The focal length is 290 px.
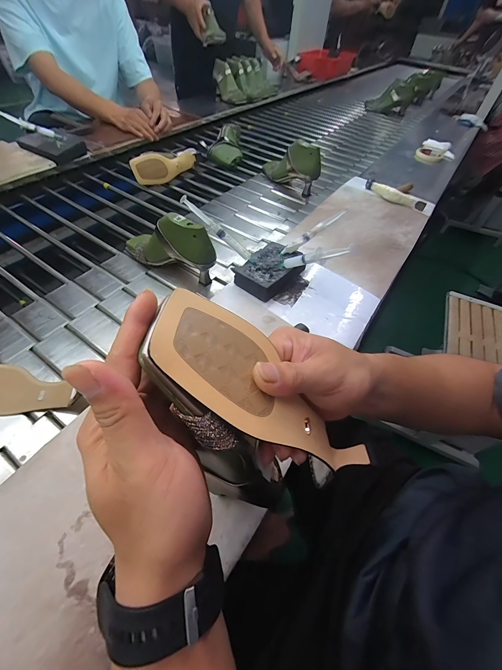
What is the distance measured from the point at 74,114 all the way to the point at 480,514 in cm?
165.2

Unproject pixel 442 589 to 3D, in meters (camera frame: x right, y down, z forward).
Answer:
(0.173, 0.230, 0.259)

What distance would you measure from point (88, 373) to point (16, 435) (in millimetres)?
384

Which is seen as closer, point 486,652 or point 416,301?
point 486,652

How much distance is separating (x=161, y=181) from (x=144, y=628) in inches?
38.61

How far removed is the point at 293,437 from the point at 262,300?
34.0cm

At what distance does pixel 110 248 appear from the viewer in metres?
0.672

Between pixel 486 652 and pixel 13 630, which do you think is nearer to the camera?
pixel 486 652

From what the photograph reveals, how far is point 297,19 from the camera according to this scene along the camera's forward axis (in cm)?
185.6

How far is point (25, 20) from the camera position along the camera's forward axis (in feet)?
3.146

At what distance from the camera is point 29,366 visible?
458 mm

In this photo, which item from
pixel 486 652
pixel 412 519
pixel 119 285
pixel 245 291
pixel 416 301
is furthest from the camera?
pixel 416 301

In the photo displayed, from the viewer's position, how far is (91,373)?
5.15 inches

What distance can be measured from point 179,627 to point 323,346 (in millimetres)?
186

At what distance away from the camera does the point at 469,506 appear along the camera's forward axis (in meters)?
0.299

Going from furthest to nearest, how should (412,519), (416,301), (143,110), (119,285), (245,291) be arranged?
(416,301) > (143,110) > (119,285) > (245,291) > (412,519)

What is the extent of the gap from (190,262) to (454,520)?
1.771ft

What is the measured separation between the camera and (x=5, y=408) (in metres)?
0.413

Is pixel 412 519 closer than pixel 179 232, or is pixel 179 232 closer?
pixel 412 519

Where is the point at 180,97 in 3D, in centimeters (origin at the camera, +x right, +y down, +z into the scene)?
(-41.8, -140.7, 169.2)

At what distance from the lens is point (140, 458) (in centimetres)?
13.5

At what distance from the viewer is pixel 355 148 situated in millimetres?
1176

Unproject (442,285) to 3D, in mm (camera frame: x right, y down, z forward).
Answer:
(1132, -291, 1686)
